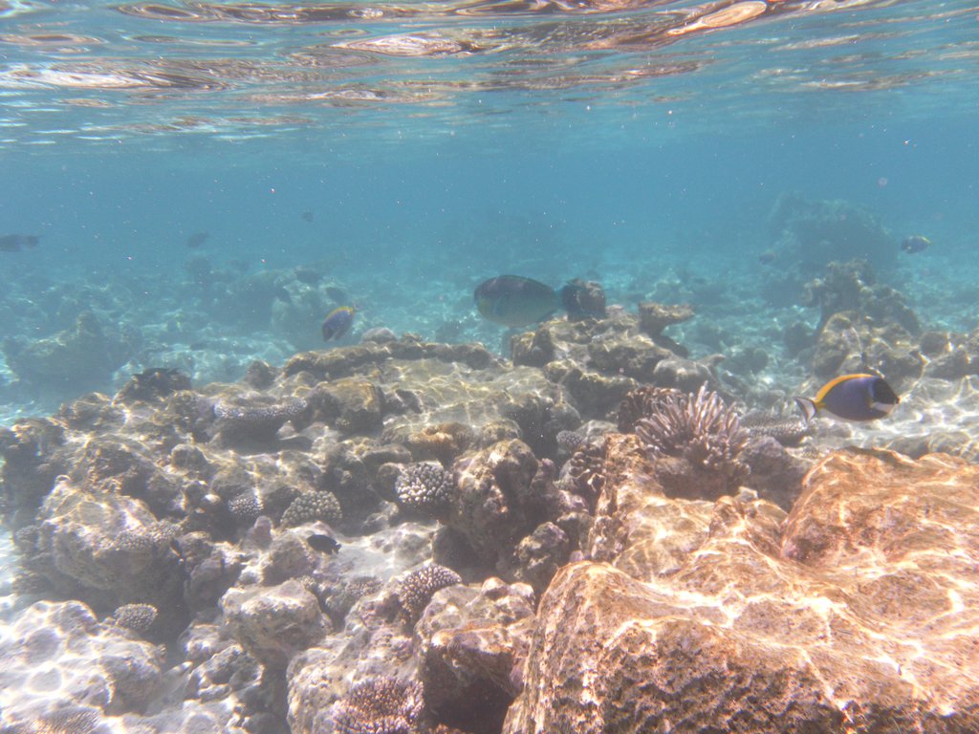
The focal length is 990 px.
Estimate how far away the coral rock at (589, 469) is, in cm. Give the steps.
Edge pixels: (592, 442), (589, 504)
Physical size ≈ 11.4 cm
Size in the image = √((592 - 589)² + (504 - 442)²) = 62 px
Depth = focal length × physical size / size in the image = 990 × 11.4 / 62 = 182.0 cm
